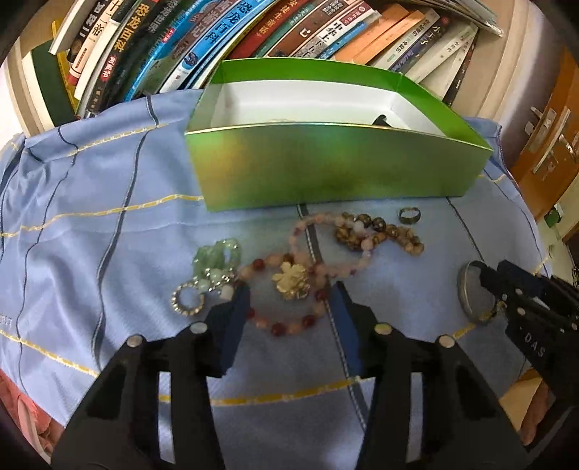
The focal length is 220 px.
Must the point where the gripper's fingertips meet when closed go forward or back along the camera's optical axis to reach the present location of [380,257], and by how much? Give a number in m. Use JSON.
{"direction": "forward", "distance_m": 0.025}

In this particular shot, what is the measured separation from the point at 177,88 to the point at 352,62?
26.4 centimetres

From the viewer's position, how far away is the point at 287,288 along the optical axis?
131mm

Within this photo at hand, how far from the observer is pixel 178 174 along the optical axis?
0.191m

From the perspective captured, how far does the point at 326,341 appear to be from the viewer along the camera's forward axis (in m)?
0.121

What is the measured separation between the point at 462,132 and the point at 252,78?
0.897 ft

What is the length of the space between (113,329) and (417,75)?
487 millimetres

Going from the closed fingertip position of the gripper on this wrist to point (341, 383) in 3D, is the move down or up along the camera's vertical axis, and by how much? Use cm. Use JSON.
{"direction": "down", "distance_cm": 5.6}

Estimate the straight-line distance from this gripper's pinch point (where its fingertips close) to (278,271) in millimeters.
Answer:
17

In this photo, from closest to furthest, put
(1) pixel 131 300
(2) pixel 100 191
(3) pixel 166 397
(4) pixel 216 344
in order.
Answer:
(4) pixel 216 344 → (3) pixel 166 397 → (1) pixel 131 300 → (2) pixel 100 191

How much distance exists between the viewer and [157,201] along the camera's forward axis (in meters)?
0.172

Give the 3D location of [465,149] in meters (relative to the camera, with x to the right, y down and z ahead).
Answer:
(0.154, -0.071, 0.140)

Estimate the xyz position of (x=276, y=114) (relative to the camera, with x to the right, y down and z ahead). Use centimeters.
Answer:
(-1.7, -15.2, 26.4)

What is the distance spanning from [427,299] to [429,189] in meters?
0.106

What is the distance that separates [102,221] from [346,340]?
8.73 inches

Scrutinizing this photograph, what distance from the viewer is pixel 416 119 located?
25.6 centimetres

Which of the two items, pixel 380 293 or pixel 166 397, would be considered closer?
pixel 166 397

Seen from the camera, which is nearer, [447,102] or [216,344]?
[216,344]

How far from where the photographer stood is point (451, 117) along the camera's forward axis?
0.190 metres

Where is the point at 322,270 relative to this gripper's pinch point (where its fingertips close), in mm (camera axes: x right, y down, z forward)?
(22, -8, 14)

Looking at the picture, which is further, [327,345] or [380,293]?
[380,293]

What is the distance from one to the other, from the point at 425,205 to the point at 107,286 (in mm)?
286

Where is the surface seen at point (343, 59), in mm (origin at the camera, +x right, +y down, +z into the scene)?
(81, -253, 250)

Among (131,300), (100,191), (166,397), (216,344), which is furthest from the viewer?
(100,191)

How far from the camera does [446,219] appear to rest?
0.182 meters

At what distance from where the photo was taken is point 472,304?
13.3 cm

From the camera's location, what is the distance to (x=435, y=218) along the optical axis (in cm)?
18.1
